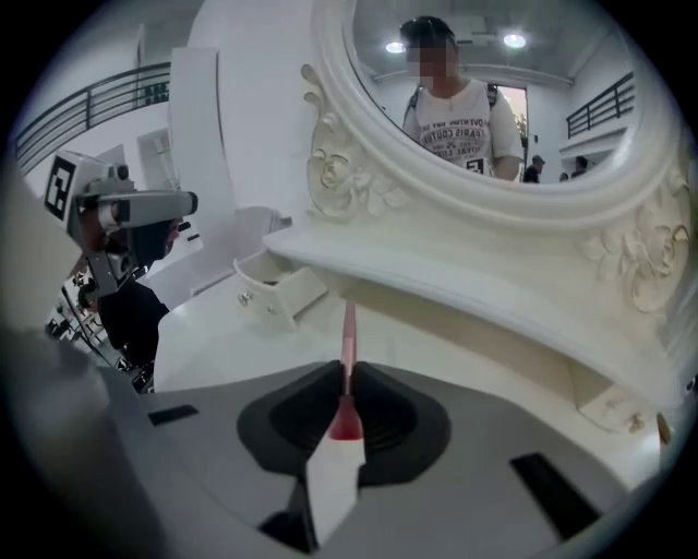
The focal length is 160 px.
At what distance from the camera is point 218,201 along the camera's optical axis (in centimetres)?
65.5

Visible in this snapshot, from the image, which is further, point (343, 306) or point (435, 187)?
point (343, 306)

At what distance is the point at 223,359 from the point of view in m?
0.186

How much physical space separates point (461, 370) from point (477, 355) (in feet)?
0.102

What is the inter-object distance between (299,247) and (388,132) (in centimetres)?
20.3

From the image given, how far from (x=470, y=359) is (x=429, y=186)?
0.713 ft

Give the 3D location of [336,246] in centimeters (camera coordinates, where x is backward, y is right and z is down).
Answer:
(-23.0, -2.0, -4.9)

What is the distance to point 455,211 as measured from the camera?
17.8 centimetres

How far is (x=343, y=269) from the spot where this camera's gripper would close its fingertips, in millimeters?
103

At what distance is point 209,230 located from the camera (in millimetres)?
673

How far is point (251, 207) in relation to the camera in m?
0.606

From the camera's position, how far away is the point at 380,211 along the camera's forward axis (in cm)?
25.5

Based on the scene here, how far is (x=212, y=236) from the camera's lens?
68.9 centimetres

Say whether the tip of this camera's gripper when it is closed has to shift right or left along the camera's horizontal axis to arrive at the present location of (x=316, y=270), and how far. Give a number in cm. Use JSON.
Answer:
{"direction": "left", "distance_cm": 4.2}

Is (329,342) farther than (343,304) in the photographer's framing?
No

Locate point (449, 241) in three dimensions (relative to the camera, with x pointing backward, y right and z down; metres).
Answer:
(-0.204, 0.138, -0.054)

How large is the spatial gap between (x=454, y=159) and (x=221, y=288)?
1.648 feet

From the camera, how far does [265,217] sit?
53.2cm

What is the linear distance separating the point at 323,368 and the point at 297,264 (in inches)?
7.98

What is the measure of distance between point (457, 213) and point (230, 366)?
35.8 centimetres

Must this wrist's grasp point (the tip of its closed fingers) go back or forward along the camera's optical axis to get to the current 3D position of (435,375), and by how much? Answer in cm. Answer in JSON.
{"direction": "forward", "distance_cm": 4.7}

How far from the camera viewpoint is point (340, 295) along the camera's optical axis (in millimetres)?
274

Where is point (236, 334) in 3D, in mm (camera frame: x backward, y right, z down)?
(-223, -180, 85)

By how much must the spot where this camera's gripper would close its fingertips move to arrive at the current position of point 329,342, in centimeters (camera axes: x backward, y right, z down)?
(-9.8, -1.9, 2.7)

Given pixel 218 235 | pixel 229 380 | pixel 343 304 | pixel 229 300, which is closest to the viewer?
pixel 229 380

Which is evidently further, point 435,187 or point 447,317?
point 447,317

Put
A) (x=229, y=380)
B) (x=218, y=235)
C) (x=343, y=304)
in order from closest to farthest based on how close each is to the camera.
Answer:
(x=229, y=380) → (x=343, y=304) → (x=218, y=235)
